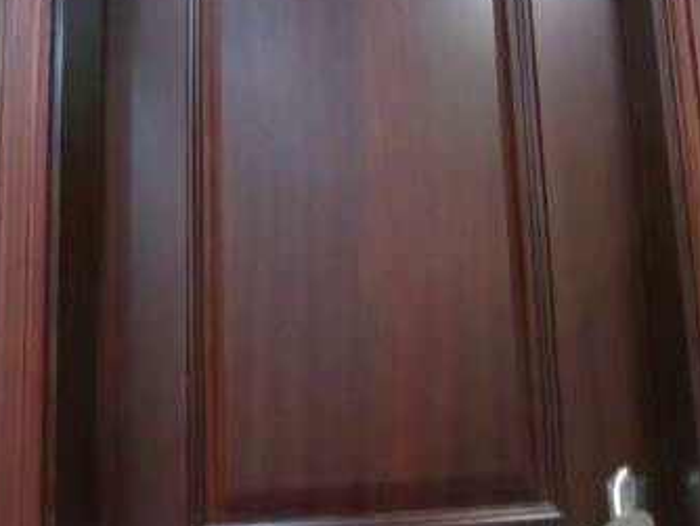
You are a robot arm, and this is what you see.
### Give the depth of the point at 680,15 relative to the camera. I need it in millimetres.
Its depth is about 751 millimetres.

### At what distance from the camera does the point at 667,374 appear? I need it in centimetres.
Close to 75.1 centimetres.

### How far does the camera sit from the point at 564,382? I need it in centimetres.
Roughly 78.8 centimetres.

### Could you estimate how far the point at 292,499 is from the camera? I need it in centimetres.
Somewhere near 79.6 centimetres.

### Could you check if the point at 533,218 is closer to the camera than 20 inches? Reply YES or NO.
NO

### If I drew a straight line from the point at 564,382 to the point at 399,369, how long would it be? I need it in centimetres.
19.5 centimetres

